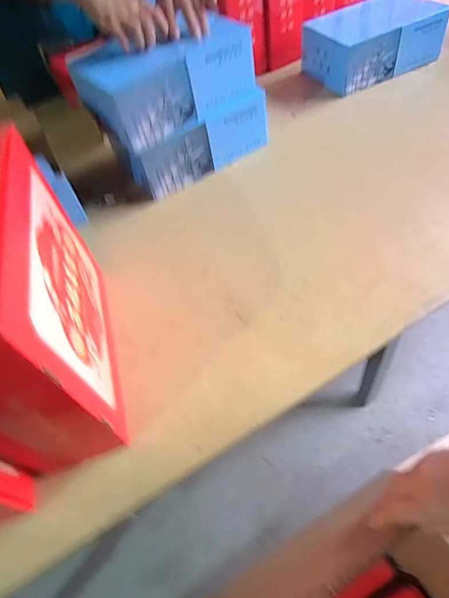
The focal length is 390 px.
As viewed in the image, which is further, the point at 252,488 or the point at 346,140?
the point at 252,488

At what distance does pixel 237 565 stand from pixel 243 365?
70.7 centimetres

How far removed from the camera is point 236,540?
97.6 centimetres

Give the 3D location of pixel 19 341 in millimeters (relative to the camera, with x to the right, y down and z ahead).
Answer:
(-166, 35, 316)

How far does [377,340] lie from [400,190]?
32.9 cm

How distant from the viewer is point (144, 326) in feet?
2.05

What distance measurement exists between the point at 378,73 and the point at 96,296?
0.86 meters

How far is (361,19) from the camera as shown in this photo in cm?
100.6

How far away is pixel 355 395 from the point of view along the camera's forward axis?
1.17 meters

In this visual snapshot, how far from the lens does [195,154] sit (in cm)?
79.9

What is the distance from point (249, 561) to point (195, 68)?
1.11 meters

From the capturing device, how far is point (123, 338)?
61.8 centimetres

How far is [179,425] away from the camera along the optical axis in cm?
51.2

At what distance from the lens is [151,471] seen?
1.555 feet

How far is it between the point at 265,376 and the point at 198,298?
18.0cm

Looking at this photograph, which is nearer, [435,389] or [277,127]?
[277,127]

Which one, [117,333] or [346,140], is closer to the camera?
[117,333]

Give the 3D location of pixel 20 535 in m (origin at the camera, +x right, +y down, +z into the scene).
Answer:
(-0.241, 0.280, 0.446)

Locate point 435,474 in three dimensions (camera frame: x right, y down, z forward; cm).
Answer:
(18.9, 15.7, 33.0)

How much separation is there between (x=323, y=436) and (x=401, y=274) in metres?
0.67

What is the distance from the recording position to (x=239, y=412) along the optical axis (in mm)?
512

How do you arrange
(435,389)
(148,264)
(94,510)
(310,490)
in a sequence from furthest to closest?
(435,389) > (310,490) > (148,264) > (94,510)

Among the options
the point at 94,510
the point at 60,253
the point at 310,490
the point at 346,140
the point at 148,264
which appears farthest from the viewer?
the point at 310,490
